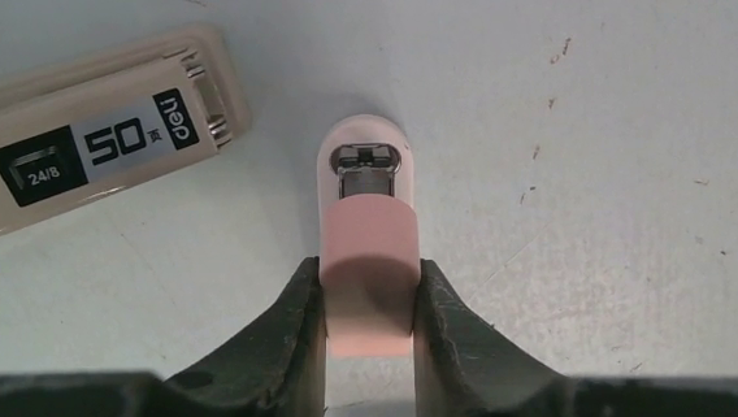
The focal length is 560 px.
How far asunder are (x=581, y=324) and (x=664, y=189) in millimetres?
54

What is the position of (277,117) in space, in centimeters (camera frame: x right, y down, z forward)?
(-2.6, -2.6, 15.7)

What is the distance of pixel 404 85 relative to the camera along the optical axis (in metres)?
0.16

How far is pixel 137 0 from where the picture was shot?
143 millimetres

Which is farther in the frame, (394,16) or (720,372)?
(720,372)

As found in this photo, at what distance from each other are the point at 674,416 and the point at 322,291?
0.312 feet

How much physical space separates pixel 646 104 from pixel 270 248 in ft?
0.40

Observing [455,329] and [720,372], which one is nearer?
[455,329]

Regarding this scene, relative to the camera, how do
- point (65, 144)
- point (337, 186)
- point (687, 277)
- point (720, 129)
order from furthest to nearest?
point (687, 277) > point (720, 129) > point (337, 186) > point (65, 144)

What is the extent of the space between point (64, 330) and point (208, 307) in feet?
0.15

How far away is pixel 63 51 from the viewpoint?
0.15m

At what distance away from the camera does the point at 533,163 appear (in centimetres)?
16.8

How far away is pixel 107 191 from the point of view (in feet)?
0.40

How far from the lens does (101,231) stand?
16.7cm

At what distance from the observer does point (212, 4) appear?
0.14 m

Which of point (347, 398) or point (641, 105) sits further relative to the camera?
point (347, 398)

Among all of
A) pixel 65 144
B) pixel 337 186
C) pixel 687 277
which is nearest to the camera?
pixel 65 144

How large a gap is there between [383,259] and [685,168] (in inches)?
4.40

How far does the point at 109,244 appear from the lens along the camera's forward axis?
16.9 centimetres

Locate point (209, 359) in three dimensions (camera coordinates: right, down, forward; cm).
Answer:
(-2.3, 2.2, 8.3)

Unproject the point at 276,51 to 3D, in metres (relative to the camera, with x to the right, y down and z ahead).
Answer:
(-0.025, -0.042, 0.150)

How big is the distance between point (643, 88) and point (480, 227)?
0.206ft

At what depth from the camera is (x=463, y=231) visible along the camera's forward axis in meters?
0.17
